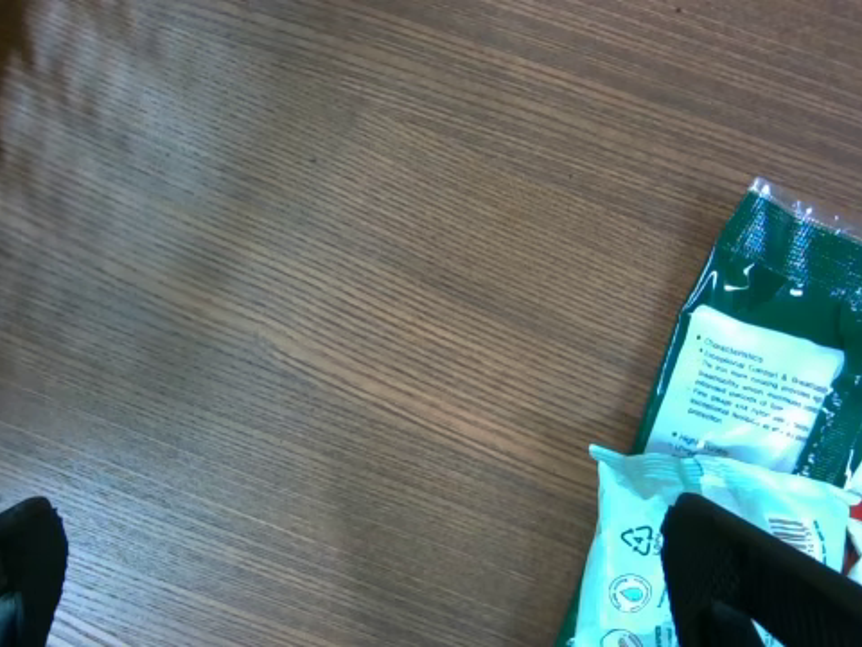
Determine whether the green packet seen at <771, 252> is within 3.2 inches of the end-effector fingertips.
no

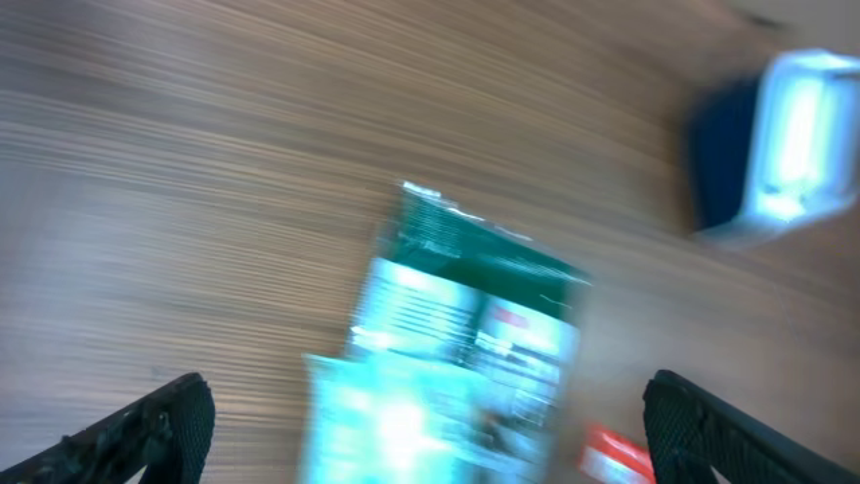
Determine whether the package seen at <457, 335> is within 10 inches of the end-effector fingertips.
yes

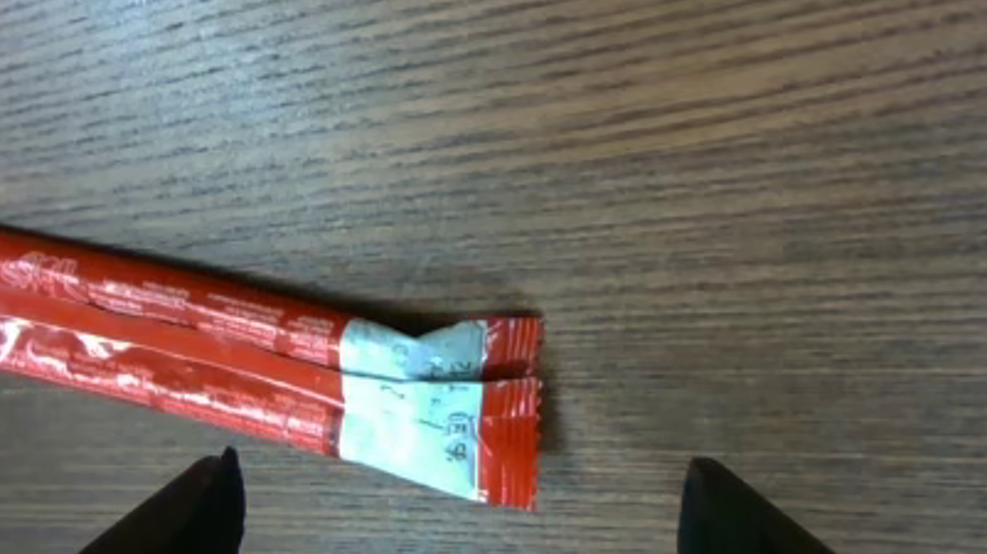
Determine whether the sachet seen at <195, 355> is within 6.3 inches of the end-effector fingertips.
yes

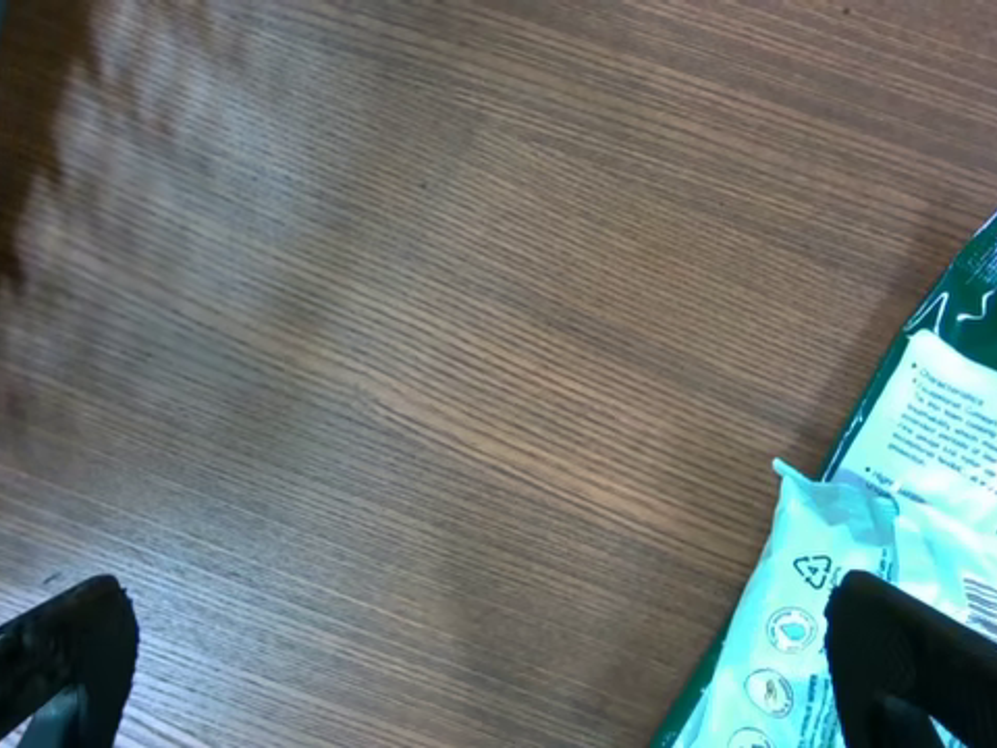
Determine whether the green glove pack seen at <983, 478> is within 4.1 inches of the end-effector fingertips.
no

